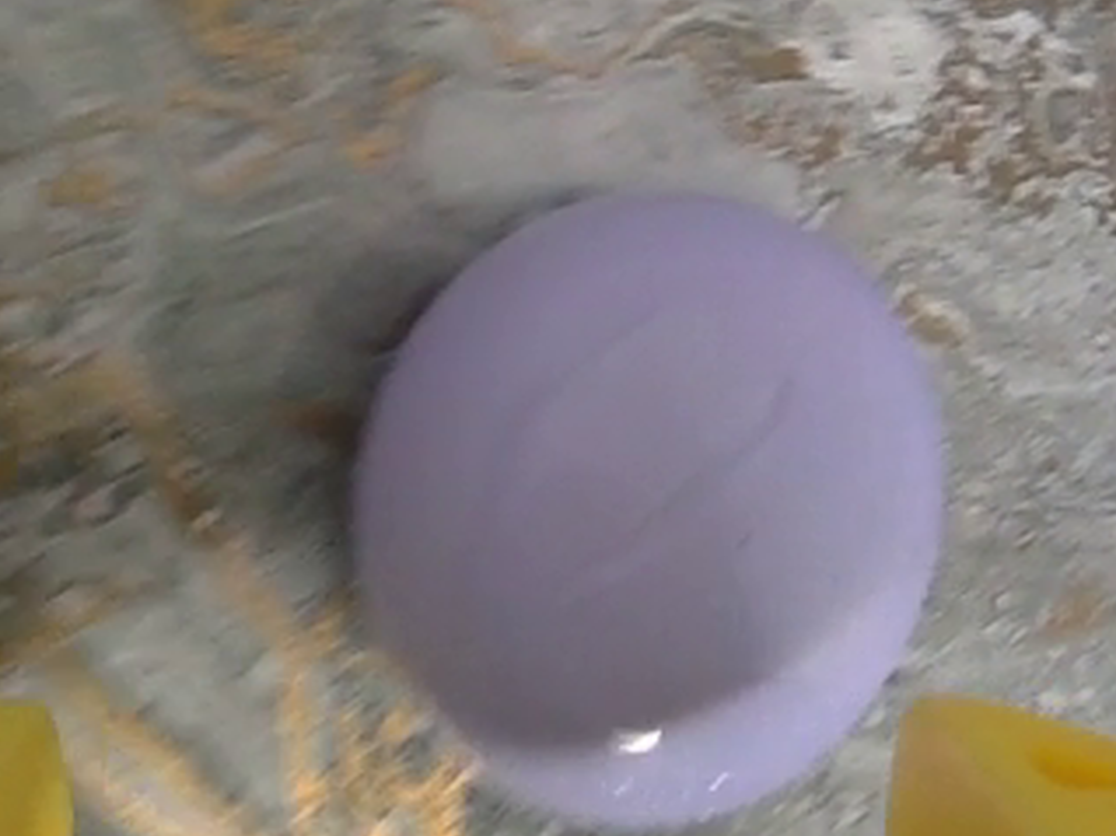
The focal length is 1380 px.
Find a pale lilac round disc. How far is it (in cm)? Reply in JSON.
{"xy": [652, 477], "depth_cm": 10.0}
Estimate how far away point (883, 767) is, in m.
0.14
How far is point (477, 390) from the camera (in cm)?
10.0
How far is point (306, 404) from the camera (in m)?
0.11
